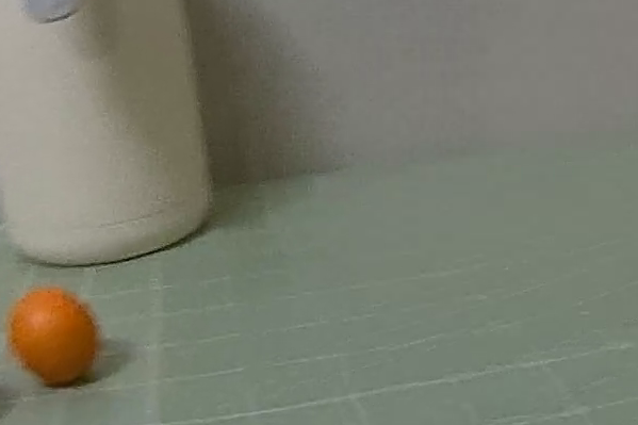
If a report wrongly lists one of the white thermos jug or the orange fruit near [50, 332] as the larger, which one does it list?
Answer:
The orange fruit
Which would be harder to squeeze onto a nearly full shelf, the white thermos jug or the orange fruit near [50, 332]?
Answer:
The white thermos jug
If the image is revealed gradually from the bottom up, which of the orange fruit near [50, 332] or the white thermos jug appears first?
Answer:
The orange fruit
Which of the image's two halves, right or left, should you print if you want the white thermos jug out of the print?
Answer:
Right
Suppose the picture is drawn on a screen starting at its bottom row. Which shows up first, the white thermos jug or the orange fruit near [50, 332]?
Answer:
The orange fruit
